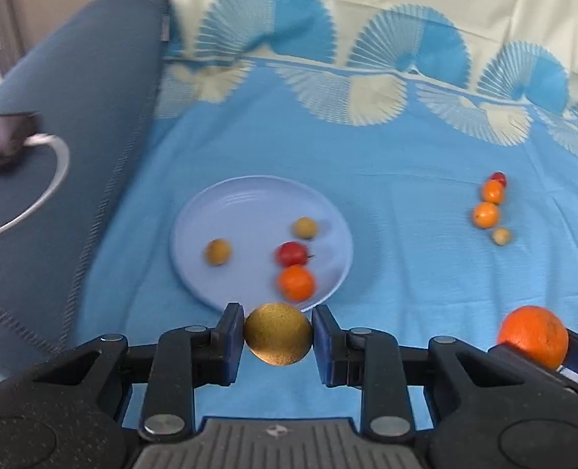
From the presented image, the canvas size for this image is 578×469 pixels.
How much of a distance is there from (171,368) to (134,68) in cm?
52.0

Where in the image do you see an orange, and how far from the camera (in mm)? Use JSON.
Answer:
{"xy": [296, 282], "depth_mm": 373}

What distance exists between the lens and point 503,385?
2.93 inches

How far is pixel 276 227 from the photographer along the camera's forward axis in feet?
1.461

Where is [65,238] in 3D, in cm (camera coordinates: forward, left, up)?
(31.4, 20.7, -0.5)

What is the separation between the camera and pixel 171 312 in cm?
36.4

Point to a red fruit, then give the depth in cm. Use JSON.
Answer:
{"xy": [292, 253], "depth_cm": 40.2}

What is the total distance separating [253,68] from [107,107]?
290 millimetres

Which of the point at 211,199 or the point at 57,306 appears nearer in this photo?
the point at 57,306

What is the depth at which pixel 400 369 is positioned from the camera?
8.2cm

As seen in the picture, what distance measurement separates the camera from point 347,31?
0.628 meters

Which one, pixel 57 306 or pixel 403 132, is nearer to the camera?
pixel 57 306

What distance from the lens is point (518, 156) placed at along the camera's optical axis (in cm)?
60.2

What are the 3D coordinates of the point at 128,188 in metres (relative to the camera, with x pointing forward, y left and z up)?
(0.451, 0.201, 0.057)

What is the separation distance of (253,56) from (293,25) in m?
0.094

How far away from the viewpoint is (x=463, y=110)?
66.8 cm

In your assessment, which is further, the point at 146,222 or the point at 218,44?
the point at 218,44

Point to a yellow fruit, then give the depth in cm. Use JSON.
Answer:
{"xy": [278, 335], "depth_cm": 12.9}

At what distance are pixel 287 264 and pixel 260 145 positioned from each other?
21.1 centimetres

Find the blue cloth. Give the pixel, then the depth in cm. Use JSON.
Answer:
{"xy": [394, 247], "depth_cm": 45.5}

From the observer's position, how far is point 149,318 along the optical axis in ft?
1.163
